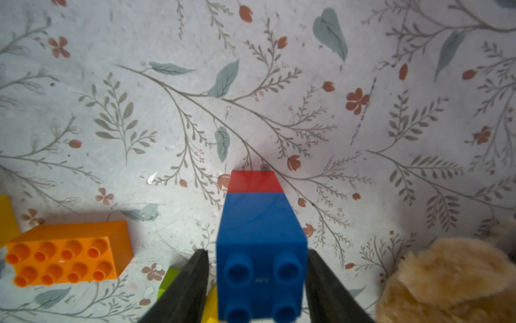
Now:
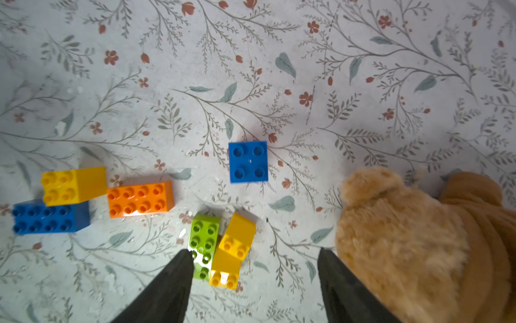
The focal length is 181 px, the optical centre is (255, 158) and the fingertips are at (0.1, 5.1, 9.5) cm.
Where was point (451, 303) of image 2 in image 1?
out of view
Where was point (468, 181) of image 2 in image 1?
out of view
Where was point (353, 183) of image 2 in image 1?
[434, 273]
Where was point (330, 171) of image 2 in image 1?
[374, 216]
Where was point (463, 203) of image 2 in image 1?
out of view
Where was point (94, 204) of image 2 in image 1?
[1, 252]
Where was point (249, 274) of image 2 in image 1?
out of view
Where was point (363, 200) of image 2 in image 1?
[447, 302]
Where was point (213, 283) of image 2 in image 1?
out of view
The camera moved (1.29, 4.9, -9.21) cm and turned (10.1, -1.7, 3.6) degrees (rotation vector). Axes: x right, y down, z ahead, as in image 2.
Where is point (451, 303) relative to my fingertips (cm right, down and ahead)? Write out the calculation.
Same point in image 1: out of view, so can't triangulate
Depth ≈ 14.0 cm
Right of the camera ≈ 15.2 cm
Down from the camera ≈ 10.5 cm
Offset = (right, down, depth) - fingertips = (15.2, 10.5, 14.0) - (0.1, 5.1, 9.5) = (15.1, 5.4, 4.5) cm
If I closed now, would that point be between the fingertips? no
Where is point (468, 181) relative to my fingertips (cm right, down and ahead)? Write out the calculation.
Same point in image 1: out of view, so can't triangulate
Depth ≈ 20.5 cm
Right of the camera = (x - centre x) * depth / focal length = (468 - 255) * 20.5 / 181 = 24.1 cm
Down from the camera = (y - centre y) * depth / focal length = (181 - 158) * 20.5 / 181 = 2.6 cm
Offset = (right, down, depth) - fingertips = (24.1, 2.6, 20.5) - (0.1, 5.1, 9.5) = (24.0, -2.5, 11.0) cm
If I closed now, would that point be between the fingertips? no
